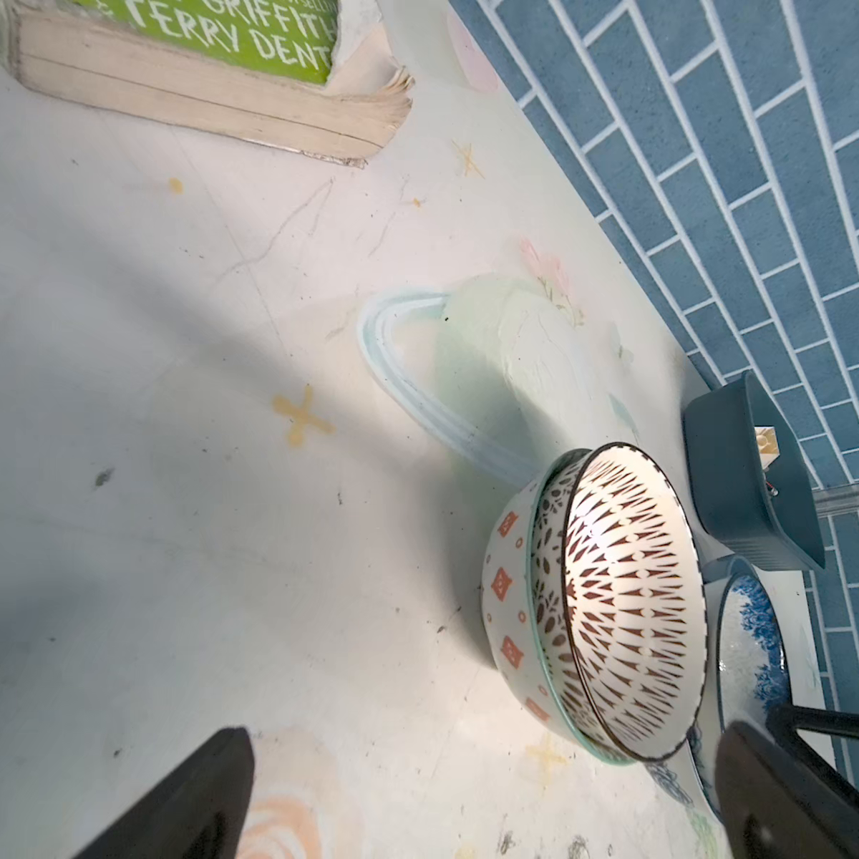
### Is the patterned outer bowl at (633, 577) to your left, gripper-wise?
nope

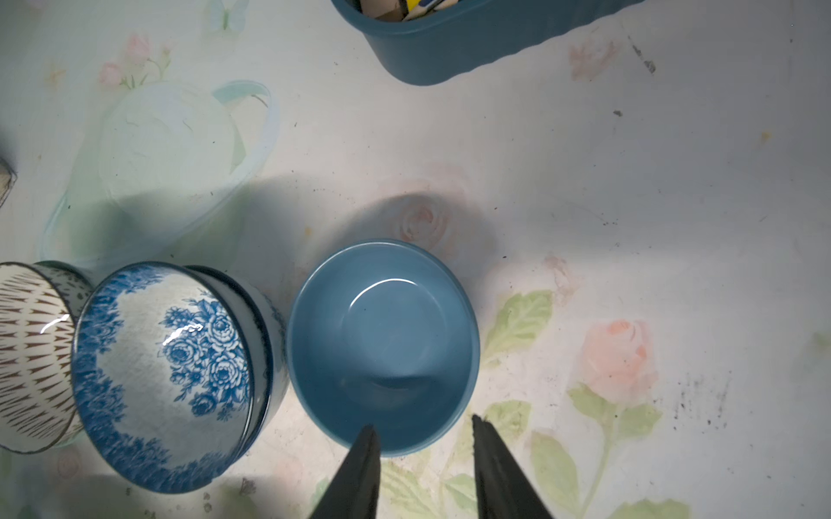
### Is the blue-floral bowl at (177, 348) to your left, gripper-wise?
yep

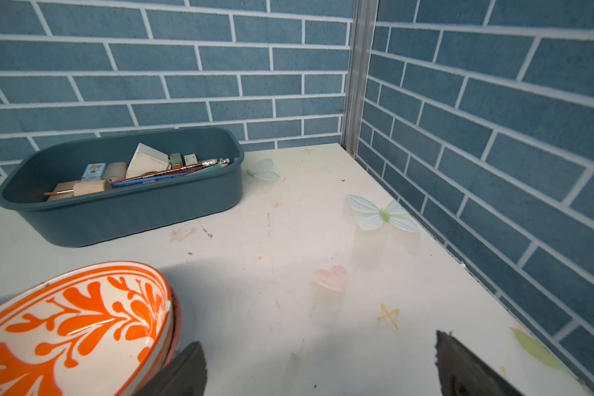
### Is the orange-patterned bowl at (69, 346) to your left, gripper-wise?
yep

